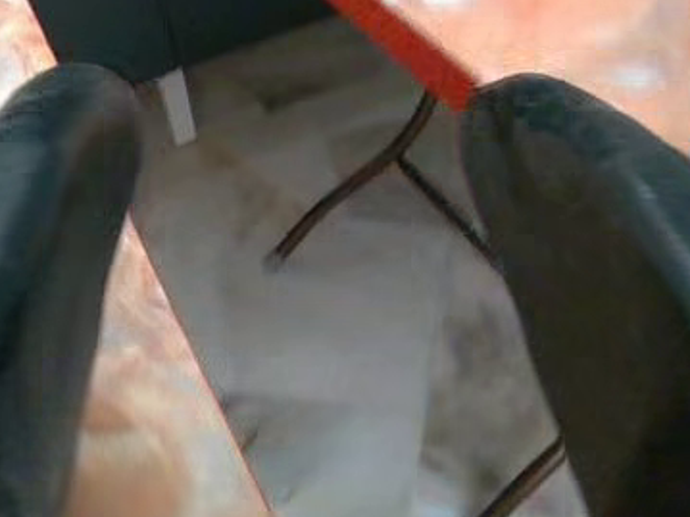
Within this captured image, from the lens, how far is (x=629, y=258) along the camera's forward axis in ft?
0.22

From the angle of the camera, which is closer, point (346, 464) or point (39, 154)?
point (39, 154)

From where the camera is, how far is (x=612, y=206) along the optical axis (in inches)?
2.69

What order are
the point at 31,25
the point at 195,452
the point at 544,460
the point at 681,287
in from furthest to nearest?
the point at 544,460 → the point at 31,25 → the point at 195,452 → the point at 681,287

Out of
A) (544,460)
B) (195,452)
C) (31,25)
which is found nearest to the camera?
(195,452)

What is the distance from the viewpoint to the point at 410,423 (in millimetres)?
980

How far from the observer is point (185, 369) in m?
0.17

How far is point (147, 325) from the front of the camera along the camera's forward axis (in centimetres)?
17.7

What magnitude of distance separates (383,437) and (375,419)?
0.02m

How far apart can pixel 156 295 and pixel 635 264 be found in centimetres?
13.8

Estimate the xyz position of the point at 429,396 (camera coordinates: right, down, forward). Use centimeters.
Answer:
(10.4, 17.3, 100.0)

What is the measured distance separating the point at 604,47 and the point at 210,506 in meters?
0.15

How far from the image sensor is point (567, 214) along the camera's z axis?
0.07 meters

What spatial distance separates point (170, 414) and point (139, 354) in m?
0.02

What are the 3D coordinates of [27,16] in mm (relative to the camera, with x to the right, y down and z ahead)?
(-117, -89, 267)

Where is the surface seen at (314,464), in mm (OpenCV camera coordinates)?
(-39, 244, 939)

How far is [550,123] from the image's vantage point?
8.1cm

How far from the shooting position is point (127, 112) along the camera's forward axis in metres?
0.09

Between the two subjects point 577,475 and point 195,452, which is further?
point 195,452

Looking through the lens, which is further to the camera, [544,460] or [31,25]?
[544,460]

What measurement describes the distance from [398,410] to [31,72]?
0.81 metres

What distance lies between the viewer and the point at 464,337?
1.06m

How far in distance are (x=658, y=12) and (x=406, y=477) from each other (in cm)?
81.1
